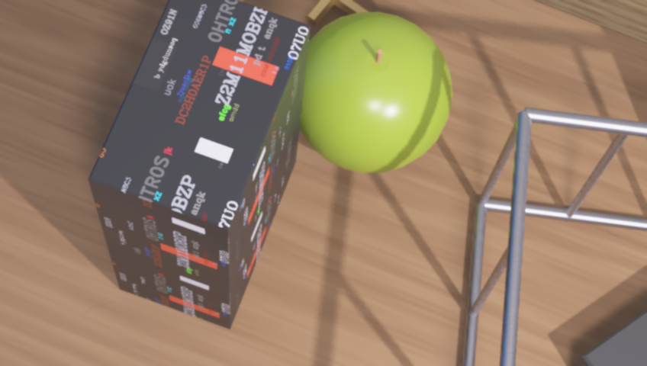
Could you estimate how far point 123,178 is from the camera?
1.841 ft

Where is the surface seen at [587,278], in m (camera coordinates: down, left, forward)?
(0.049, -0.136, 0.727)

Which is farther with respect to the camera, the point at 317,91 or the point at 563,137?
the point at 563,137

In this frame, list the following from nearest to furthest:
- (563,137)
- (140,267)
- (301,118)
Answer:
(140,267)
(301,118)
(563,137)

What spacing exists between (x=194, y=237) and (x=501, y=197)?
0.708 ft

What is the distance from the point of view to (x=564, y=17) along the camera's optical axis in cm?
77.9

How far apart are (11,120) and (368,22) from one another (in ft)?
0.647

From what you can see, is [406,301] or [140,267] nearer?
[140,267]

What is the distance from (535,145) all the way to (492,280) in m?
0.127

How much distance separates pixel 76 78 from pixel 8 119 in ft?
0.137

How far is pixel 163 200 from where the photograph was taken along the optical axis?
0.559 meters

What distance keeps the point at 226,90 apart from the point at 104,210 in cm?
7.4

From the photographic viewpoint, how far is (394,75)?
2.227 feet

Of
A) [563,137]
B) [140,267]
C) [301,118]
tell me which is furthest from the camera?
[563,137]

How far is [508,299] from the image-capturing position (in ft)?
1.932

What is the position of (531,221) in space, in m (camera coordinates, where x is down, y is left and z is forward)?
(0.020, -0.109, 0.736)

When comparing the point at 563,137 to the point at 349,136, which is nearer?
the point at 349,136

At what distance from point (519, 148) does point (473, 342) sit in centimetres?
13.2

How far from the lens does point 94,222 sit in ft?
2.371

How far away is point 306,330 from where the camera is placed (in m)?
0.709

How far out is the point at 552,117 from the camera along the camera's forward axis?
0.619m

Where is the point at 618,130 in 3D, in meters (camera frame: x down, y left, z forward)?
(-0.023, -0.130, 0.620)

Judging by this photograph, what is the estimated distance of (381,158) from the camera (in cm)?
69.3
